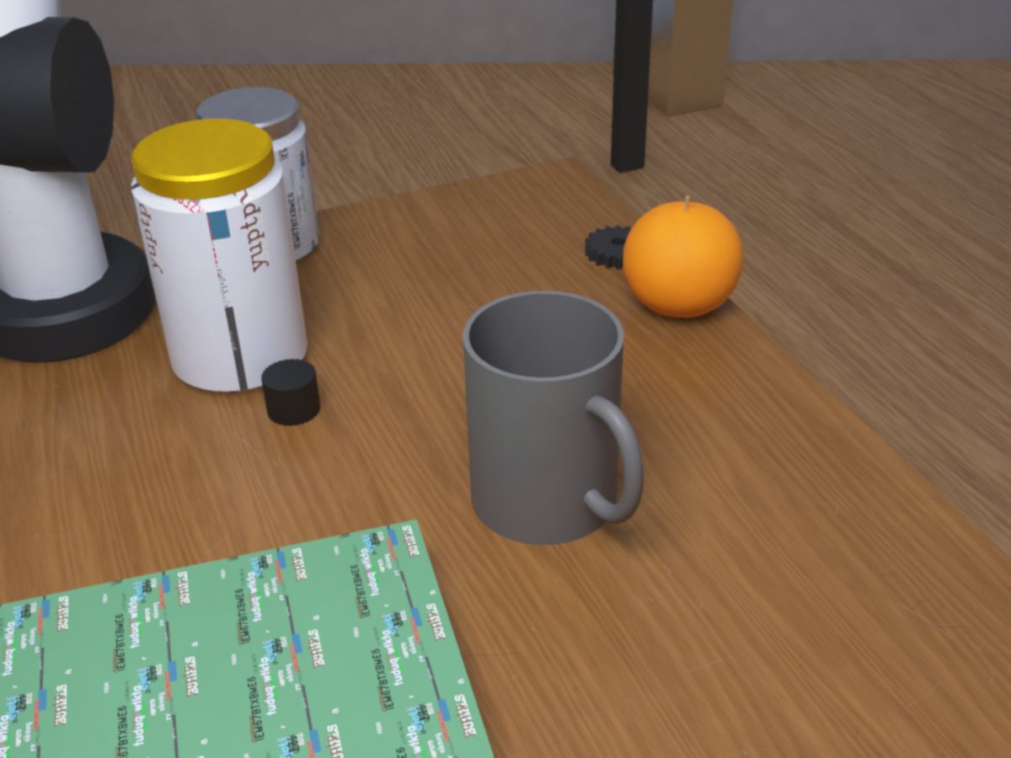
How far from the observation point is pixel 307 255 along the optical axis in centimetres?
90.0

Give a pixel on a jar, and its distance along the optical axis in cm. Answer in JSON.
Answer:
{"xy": [219, 251], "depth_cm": 69.7}

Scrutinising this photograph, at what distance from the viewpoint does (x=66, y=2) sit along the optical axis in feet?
11.341

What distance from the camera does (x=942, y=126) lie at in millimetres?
3107

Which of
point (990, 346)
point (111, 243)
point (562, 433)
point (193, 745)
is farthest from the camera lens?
point (990, 346)

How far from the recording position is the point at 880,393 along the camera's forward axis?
7.224 ft

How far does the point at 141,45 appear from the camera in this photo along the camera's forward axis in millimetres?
3525

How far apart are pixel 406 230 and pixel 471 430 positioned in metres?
0.330

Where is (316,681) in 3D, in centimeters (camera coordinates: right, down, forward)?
(-8.4, 13.4, 53.4)

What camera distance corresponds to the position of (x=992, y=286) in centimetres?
248.6

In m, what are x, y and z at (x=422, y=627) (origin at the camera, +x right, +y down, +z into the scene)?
(-0.038, 0.115, 0.558)

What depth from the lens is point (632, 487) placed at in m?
0.593

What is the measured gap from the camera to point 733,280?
2.594 feet

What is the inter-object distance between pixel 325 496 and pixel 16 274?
0.892 feet

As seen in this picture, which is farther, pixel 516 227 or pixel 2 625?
pixel 516 227

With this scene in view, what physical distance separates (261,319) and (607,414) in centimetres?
25.3

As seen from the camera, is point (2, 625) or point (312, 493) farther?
point (312, 493)

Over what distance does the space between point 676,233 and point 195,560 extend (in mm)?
360
